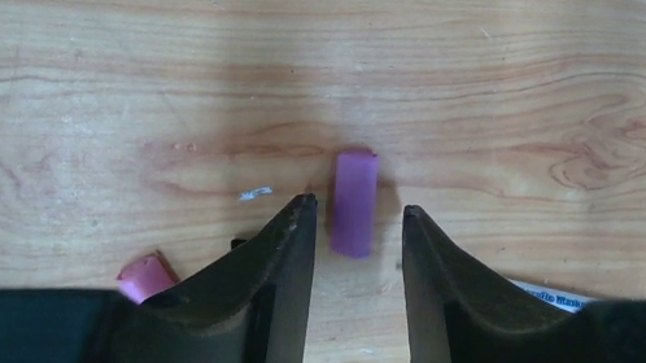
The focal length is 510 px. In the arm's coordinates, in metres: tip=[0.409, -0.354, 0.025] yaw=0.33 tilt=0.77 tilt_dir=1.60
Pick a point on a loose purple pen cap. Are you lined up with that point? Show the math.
Loose purple pen cap: at (354, 187)
Where the gripper would land, going straight down: (355, 213)
Error right in the image ≈ -0.001 m
Error up in the image ≈ 0.008 m
Image right, in the arm's axes = (cos(yaw), sin(yaw)) = (cos(0.33), sin(0.33)) = (0.946, 0.324)
Image up, in the arm's axes = (-sin(yaw), cos(yaw)) = (-0.324, 0.946)
Move = error right × image right + error up × image up = -0.001 × (0.946, 0.324) + 0.008 × (-0.324, 0.946) = (-0.004, 0.007) m
New position = tip + move = (0.409, -0.354) + (-0.004, 0.007) = (0.405, -0.347) m
Distance to move = √((-0.004)² + 0.007²) = 0.008 m
Lined up (within 0.02 m)? 0.008 < 0.02, so yes
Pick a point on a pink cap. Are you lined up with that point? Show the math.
Pink cap: at (145, 278)
Where the gripper would land, going straight down: (355, 213)
Error right in the image ≈ -0.058 m
Error up in the image ≈ -0.015 m
Image right, in the arm's axes = (cos(yaw), sin(yaw)) = (cos(0.33), sin(0.33)) = (0.946, 0.324)
Image up, in the arm's axes = (-sin(yaw), cos(yaw)) = (-0.324, 0.946)
Move = error right × image right + error up × image up = -0.058 × (0.946, 0.324) + (-0.015) × (-0.324, 0.946) = (-0.050, -0.033) m
New position = tip + move = (0.409, -0.354) + (-0.050, -0.033) = (0.359, -0.387) m
Distance to move = √((-0.050)² + (-0.033)²) = 0.060 m
Lined up (within 0.02 m)? 0.060 ≥ 0.02, so no
